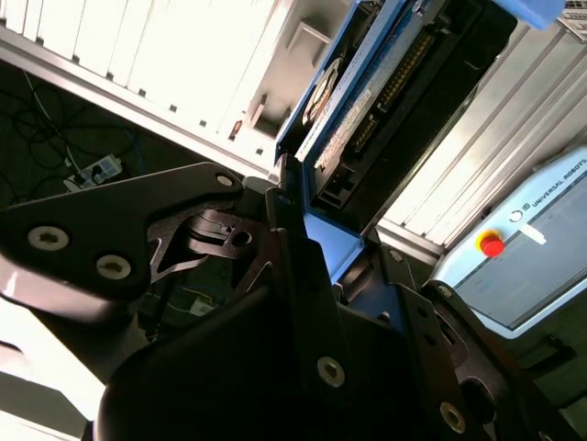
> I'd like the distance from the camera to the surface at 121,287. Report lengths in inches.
2.6 inches
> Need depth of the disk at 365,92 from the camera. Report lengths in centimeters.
12.9 centimeters
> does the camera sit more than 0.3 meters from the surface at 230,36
Yes
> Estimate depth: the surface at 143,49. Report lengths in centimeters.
41.7 centimeters
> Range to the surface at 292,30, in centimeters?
40.1 centimeters
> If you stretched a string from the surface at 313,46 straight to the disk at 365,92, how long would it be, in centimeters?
31.3 centimeters
